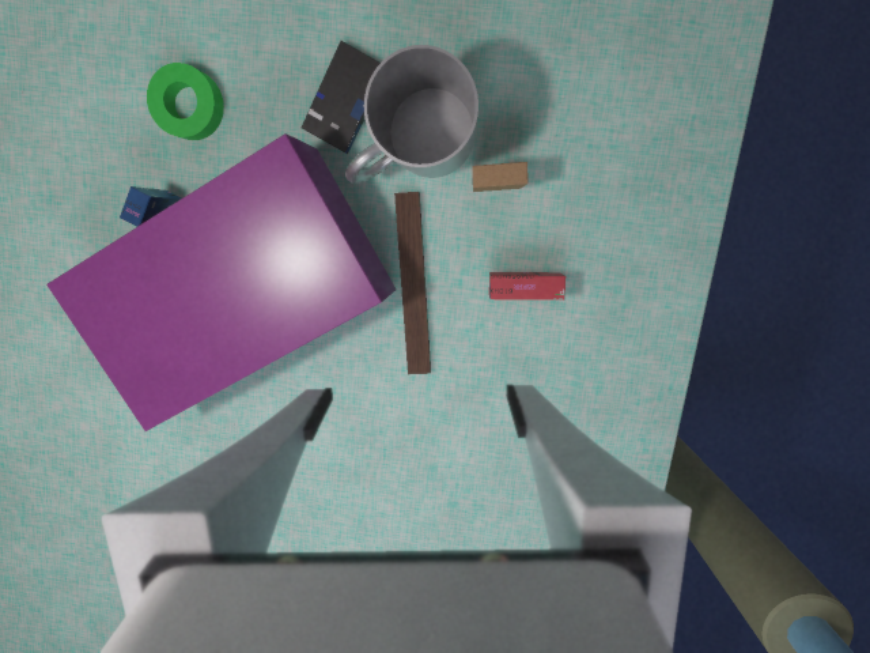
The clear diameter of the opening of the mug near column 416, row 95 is 79 millimeters.
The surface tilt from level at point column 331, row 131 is 0 degrees.
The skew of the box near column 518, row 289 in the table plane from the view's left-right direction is 0 degrees.
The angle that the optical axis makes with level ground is 78 degrees.
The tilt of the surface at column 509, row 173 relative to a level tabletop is 0 degrees.
